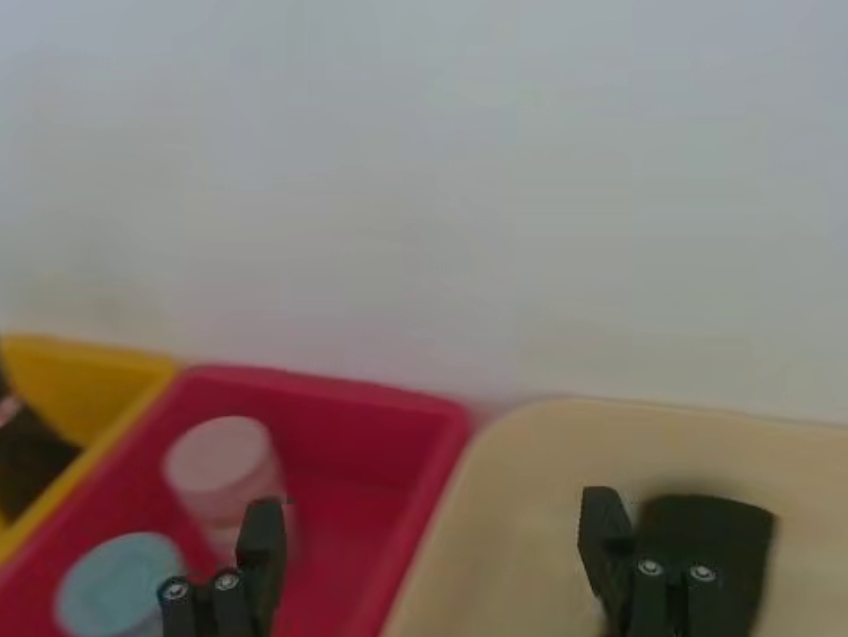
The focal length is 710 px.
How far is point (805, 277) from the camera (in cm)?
25.7
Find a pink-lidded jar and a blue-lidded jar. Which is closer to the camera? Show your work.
Pink-lidded jar: pixel (219, 467), depth ≈ 33.2 cm
Blue-lidded jar: pixel (108, 612), depth ≈ 27.3 cm
Comparison: 27.3 < 33.2
Closer to the camera: blue-lidded jar
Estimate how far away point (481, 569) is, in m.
0.34
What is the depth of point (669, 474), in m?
0.34
